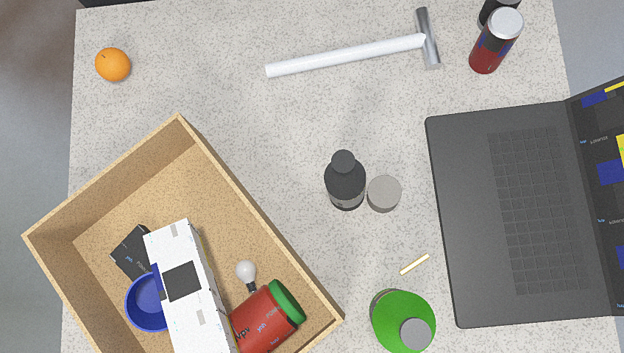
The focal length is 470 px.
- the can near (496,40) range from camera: 28.0 inches
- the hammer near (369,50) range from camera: 32.7 inches
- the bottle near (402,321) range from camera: 19.4 inches
